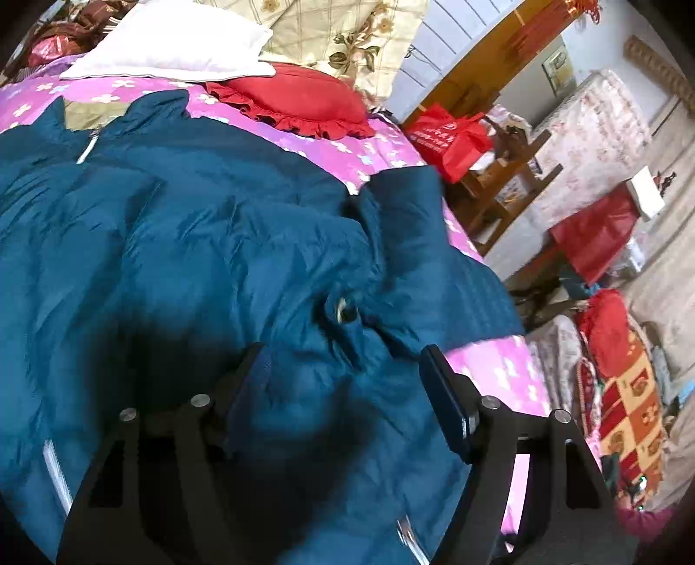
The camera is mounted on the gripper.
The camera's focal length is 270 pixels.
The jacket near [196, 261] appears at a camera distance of 15.4 centimetres.
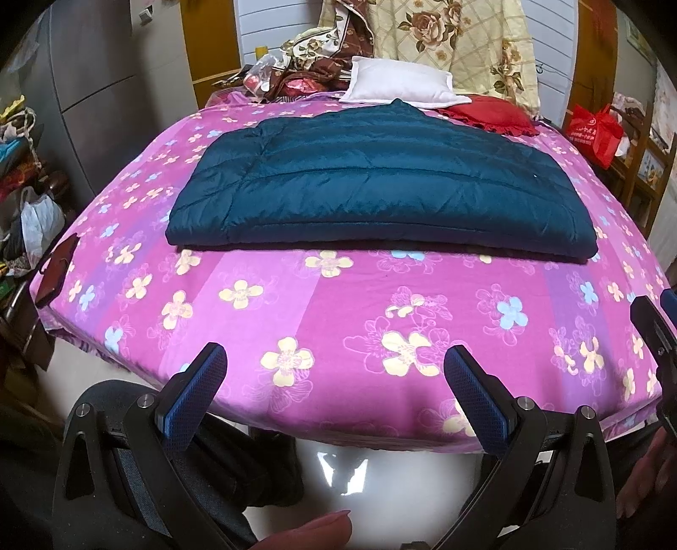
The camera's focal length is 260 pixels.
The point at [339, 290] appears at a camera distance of 23.4 centimetres.
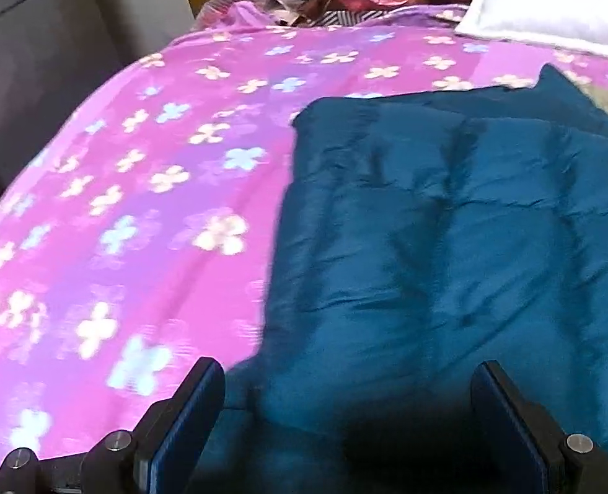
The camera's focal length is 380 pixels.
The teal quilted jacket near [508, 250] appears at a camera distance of 14.5 centimetres.
